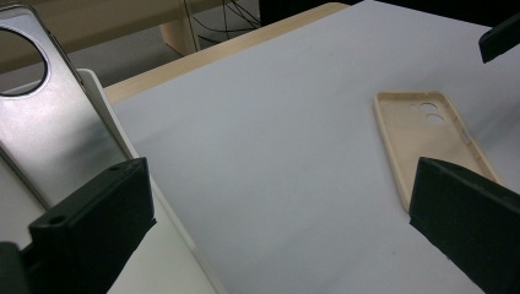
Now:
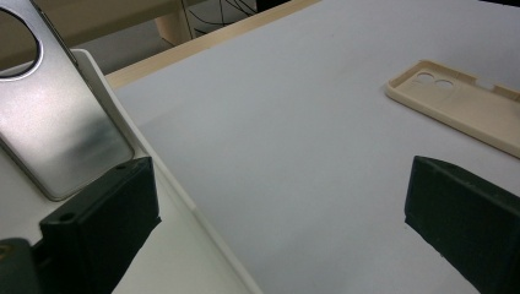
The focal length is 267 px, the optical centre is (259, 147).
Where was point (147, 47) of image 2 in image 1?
[151, 52]
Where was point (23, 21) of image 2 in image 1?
[33, 42]
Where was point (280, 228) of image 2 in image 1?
[271, 249]
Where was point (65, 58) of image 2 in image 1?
[71, 78]
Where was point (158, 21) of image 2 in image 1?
[162, 27]
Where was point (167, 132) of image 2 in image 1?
[166, 148]
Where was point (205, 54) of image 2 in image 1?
[206, 69]
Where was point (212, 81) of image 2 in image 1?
[212, 97]
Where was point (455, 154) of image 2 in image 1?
hidden
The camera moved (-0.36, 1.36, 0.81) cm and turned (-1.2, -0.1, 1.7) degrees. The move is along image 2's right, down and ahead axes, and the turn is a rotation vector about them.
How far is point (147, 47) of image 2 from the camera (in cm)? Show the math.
Same point in image 1: (151, 52)
Lens distortion: small
Corrected for the turn = (151, 52) rotated by (1.2, 0.1, -1.7) degrees = (148, 49)
Parallax in y = 49 - 47 = 2 px, too small to triangulate
Estimated depth ≈ 201.6 cm
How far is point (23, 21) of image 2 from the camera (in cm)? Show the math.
Same point in image 1: (33, 42)
Lens distortion: small
Corrected for the turn = (33, 42) rotated by (1.2, 0.1, -1.7) degrees = (29, 42)
Parallax in y = 42 - 21 = 21 px
Pixels from centre = 42 - 147 = -105 px
Depth = (focal length × move down - pixels from centre × move ahead) / parallax = (267 × 1.36 - (-105) × 0.81) / 21 = (363.12 - (-85.05)) / 21 = 448.17 / 21 = 21.3 cm
